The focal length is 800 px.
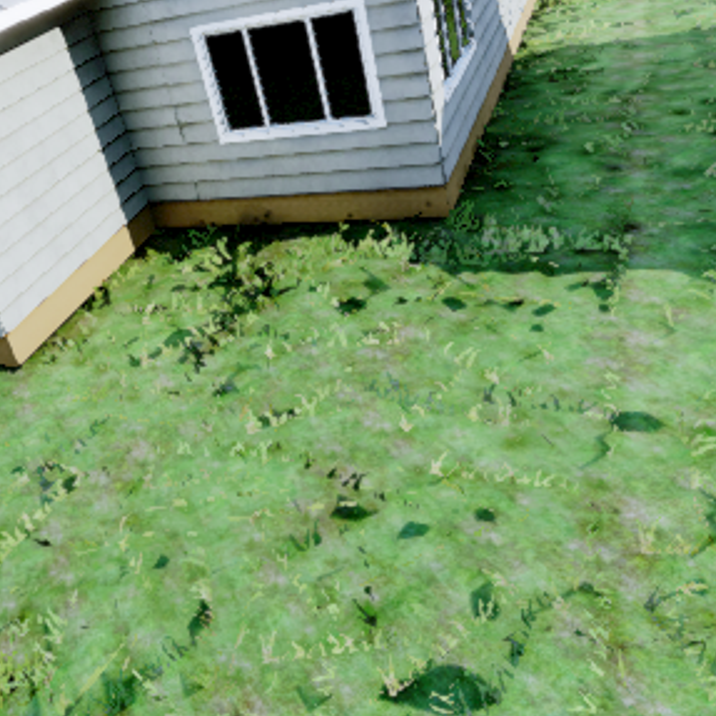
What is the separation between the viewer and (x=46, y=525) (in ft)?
19.8

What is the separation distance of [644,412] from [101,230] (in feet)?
19.6

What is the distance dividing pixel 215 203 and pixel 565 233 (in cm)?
405

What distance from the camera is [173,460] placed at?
6395 mm

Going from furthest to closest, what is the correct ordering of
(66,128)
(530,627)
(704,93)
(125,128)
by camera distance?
1. (704,93)
2. (125,128)
3. (66,128)
4. (530,627)

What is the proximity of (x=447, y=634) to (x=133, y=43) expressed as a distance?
22.8 feet

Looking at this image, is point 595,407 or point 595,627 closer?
point 595,627

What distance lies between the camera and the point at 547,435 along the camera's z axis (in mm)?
6033

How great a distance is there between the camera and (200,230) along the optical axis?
986 cm

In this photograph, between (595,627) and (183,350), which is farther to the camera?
(183,350)

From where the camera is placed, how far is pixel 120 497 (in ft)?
20.2

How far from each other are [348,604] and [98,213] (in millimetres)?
5692

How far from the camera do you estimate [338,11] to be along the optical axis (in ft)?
25.4

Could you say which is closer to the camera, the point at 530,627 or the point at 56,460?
the point at 530,627

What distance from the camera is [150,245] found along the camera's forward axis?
982 centimetres

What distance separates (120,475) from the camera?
635cm

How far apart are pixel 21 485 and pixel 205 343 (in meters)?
2.18

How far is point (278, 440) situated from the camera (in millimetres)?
6406

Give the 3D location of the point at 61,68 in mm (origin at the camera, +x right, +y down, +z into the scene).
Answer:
(-3269, -3186, 8052)

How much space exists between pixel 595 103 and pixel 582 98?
12.6 inches

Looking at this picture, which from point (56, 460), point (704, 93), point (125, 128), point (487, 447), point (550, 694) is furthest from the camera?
point (704, 93)

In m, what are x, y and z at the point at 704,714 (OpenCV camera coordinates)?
(1.54, 1.60, 4.40)

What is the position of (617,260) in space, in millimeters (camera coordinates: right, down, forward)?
(2271, -938, 7710)
